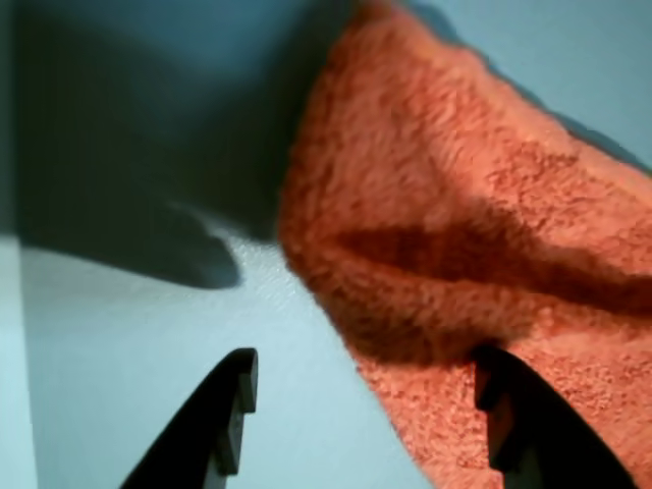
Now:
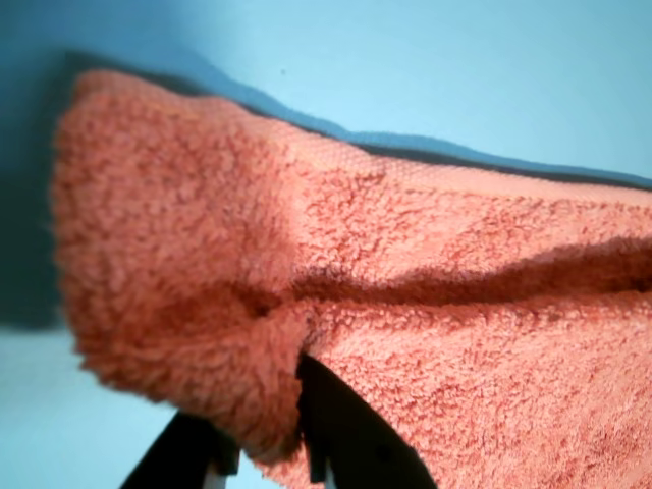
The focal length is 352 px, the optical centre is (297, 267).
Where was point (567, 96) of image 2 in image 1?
out of view
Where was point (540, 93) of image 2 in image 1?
out of view
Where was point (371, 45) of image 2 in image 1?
out of view
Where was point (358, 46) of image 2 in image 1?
out of view
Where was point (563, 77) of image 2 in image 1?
out of view
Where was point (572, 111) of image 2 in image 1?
out of view
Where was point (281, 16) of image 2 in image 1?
out of view
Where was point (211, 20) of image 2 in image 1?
out of view
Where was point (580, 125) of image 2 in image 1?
out of view
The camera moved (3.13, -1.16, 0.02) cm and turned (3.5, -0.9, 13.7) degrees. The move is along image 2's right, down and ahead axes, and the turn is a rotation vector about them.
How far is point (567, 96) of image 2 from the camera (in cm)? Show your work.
Same point in image 1: out of view, so can't triangulate
Depth by eye ≈ 8.9 cm
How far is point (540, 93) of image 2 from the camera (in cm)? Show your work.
Same point in image 1: out of view, so can't triangulate
Depth by eye ≈ 8.7 cm
